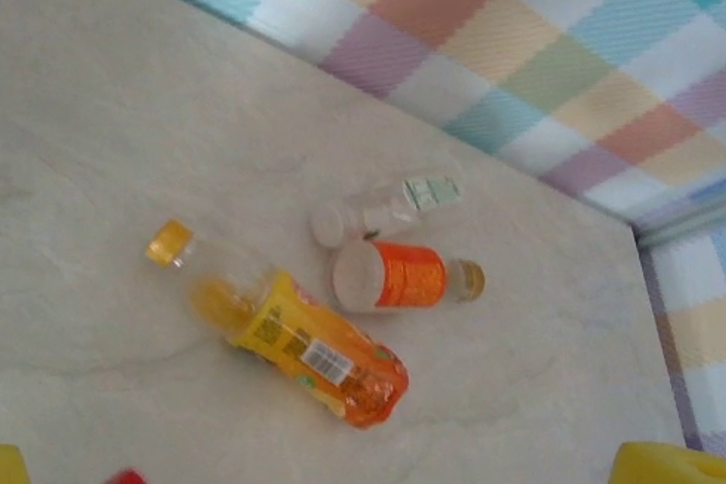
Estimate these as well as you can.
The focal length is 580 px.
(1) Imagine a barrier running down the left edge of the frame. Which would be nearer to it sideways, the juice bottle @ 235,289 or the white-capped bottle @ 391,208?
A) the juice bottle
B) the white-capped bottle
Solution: A) the juice bottle
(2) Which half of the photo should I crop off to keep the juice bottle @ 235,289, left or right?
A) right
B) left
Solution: A) right
